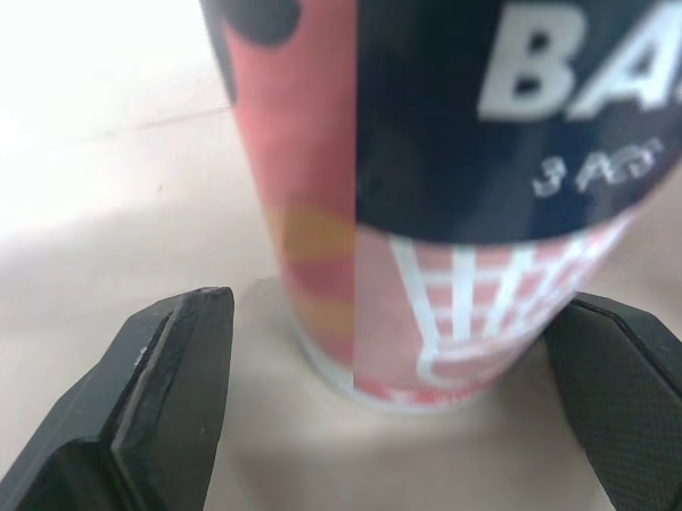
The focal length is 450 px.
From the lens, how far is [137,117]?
0.493ft

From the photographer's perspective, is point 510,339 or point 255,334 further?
point 255,334

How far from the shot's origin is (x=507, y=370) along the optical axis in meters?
0.089

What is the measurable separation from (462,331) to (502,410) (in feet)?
0.115

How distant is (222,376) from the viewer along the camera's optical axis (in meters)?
0.082

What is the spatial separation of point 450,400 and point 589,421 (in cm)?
2.4

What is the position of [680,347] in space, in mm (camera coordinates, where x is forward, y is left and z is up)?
(67, -51, -14)

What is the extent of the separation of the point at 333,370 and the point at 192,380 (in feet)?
0.098

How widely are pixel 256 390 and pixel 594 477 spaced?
0.068m

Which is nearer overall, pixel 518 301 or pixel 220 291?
pixel 518 301

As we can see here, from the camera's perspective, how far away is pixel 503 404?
0.090 meters

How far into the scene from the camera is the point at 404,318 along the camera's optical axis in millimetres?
62

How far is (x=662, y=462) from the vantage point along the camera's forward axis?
2.43 inches

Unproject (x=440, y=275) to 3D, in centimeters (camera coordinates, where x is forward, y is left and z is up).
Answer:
(5.5, -1.2, -0.3)

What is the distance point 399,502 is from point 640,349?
1.93 inches

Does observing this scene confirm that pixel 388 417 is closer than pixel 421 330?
No

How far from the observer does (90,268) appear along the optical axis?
0.379ft

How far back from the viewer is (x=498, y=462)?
0.084 meters

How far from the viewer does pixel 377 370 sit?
75mm

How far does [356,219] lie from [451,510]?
6.0 centimetres

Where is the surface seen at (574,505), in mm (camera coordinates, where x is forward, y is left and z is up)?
(80, -42, -46)
